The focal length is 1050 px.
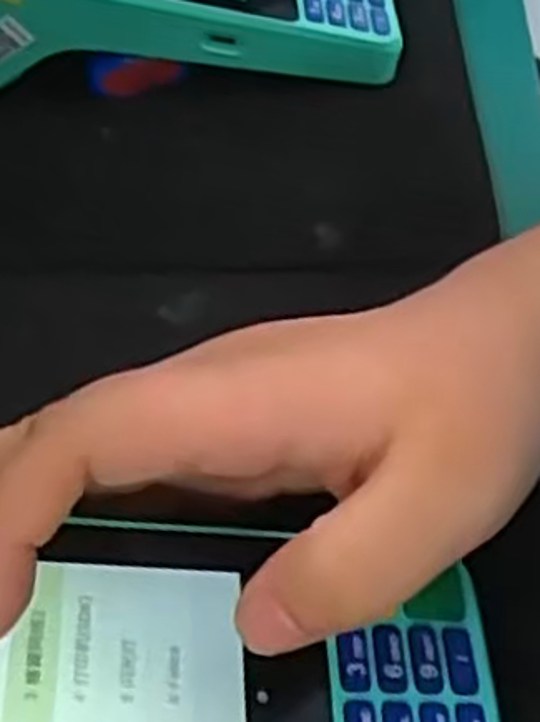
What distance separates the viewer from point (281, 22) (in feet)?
1.133

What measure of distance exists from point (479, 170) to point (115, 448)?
0.208 metres

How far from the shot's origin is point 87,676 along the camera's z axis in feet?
0.706

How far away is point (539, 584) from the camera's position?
26.3cm

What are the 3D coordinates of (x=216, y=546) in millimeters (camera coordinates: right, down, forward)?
(-12, 40, 237)

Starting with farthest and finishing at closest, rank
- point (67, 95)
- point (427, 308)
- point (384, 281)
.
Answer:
point (67, 95), point (384, 281), point (427, 308)

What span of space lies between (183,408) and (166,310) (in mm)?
123

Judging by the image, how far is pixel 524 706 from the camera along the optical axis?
0.246m

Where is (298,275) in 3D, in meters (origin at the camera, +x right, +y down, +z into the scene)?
(0.009, -0.027, 0.332)

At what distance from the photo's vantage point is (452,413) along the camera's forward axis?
21.2 cm

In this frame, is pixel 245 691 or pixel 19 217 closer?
pixel 245 691

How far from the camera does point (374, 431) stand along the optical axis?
8.15 inches

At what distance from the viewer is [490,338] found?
0.780ft

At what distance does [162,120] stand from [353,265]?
0.087 metres

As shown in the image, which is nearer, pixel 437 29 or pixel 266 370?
pixel 266 370

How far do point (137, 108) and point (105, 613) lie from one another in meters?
0.194

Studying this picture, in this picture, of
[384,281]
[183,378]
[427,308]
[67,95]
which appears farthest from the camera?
[67,95]

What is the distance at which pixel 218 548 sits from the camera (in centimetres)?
23.7

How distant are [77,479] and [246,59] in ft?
0.658

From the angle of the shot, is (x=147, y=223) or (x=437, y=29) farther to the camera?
(x=437, y=29)

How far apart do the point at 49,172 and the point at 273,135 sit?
0.255 ft

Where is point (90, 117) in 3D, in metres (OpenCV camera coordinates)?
(-0.063, -0.085, 0.363)

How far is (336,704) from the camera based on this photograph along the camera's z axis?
22.5 cm
